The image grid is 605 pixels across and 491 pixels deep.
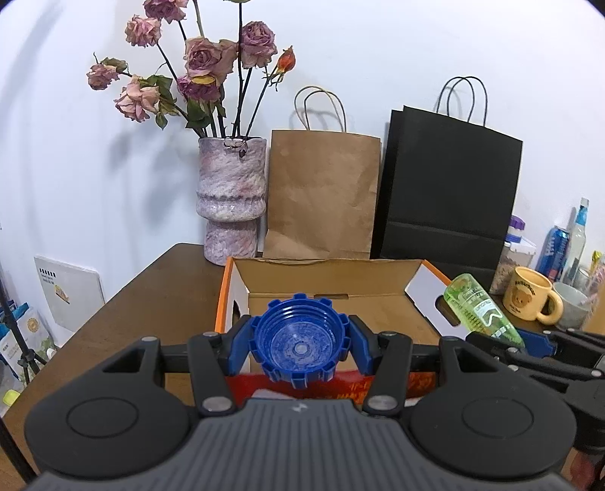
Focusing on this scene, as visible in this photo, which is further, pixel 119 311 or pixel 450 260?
pixel 450 260

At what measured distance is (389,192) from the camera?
46.2cm

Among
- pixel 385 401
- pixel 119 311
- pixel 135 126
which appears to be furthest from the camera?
pixel 135 126

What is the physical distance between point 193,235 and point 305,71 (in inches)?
17.64

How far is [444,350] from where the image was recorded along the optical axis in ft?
0.282

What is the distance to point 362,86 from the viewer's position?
48.0 cm

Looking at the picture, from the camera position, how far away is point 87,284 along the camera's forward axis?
0.742 meters

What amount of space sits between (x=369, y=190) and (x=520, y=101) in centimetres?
45.1

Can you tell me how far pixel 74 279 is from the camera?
74.2 cm

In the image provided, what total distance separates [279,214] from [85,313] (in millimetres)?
846

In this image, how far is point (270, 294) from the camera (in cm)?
44.7

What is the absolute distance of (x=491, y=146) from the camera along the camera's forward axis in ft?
1.288

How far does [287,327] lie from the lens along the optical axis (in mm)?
149

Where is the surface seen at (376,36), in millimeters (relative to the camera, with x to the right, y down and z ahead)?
(152, -435, 431)

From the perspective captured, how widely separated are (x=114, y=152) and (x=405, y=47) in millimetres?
725

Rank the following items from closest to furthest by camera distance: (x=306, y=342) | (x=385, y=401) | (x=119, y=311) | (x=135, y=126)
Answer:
(x=385, y=401) < (x=306, y=342) < (x=119, y=311) < (x=135, y=126)

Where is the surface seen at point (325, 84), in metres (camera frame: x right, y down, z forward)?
(0.049, -0.332, 0.487)

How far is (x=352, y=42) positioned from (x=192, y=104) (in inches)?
13.20

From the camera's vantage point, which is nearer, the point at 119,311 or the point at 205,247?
the point at 119,311

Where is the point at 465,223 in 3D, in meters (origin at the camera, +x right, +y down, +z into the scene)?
(0.298, -0.052, 0.450)

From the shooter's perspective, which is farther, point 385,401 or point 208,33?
point 208,33

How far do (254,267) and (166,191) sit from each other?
0.351 metres

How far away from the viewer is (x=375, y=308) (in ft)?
1.449
